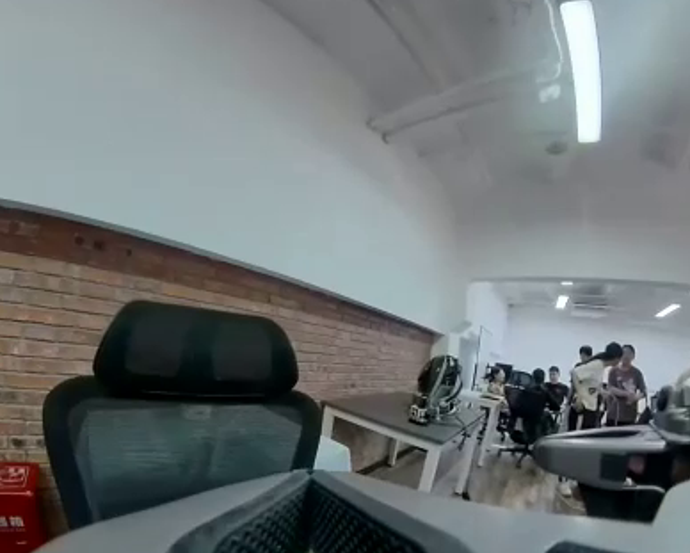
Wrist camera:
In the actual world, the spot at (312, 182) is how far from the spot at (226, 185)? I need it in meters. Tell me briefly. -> I get 0.51 meters.
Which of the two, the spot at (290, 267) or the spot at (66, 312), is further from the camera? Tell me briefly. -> It's the spot at (290, 267).
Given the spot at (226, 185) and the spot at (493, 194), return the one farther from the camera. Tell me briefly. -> Looks like the spot at (493, 194).
